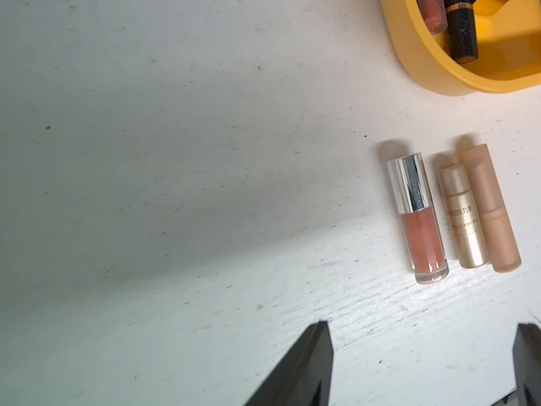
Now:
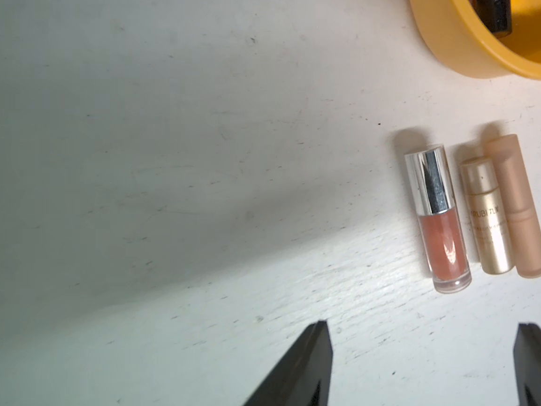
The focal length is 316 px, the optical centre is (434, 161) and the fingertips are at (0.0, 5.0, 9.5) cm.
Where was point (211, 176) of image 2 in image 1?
[221, 181]
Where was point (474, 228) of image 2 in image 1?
[451, 226]
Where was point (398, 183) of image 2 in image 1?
[382, 187]
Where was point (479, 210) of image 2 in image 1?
[454, 209]
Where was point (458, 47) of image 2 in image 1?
[430, 71]
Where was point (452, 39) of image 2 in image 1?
[424, 64]
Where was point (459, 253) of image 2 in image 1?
[437, 248]
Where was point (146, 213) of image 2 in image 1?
[165, 211]
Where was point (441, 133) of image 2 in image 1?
[420, 144]
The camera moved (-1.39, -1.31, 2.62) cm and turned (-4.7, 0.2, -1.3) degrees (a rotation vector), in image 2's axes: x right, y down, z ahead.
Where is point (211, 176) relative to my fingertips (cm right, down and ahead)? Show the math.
Same point in image 1: (221, 181)
Lens distortion: small
Without the rotation = (221, 181) rotated by (4.7, -0.2, 1.3) degrees = (220, 150)
Parallax in y = 150 - 176 = -26 px
Pixels from centre = 150 - 161 = -11 px
Depth = (focal length * move down - pixels from centre * move ahead) / parallax = (316 * (-1.31) - (-11) * 2.62) / (-26) = (-413.96 - (-28.82)) / (-26) = -385.14 / (-26) = 14.8 cm
Right of the camera = (x - centre x) * depth / focal length = (211 - 434) * 14.8 / 316 = -10.4 cm
Down from the camera = (y - centre y) * depth / focal length = (176 - 161) * 14.8 / 316 = 0.7 cm
Offset = (right, down, depth) - fingertips = (-10.4, 0.7, 14.8) - (0.0, 5.0, 9.5) = (-10.4, -4.3, 5.3) cm
Between the fingers? no
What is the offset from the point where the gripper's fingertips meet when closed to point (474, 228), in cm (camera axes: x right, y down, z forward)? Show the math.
Same point in image 1: (451, 226)
Lens distortion: small
Without the rotation = (451, 226) rotated by (4.7, -0.2, 1.3) degrees = (449, 200)
Parallax in y = 200 - 228 = -28 px
Pixels from centre = 200 - 161 = 39 px
Depth = (focal length * move down - pixels from centre * move ahead) / parallax = (316 * (-1.31) - 39 * 2.62) / (-28) = (-413.96 - 102.18) / (-28) = -516.14 / (-28) = 18.4 cm
Right of the camera ~ 2.3 cm
Down from the camera ~ 3.7 cm
Offset = (right, down, depth) - fingertips = (2.3, 3.7, 18.4) - (0.0, 5.0, 9.5) = (2.3, -1.3, 8.9) cm
Between the fingers? no
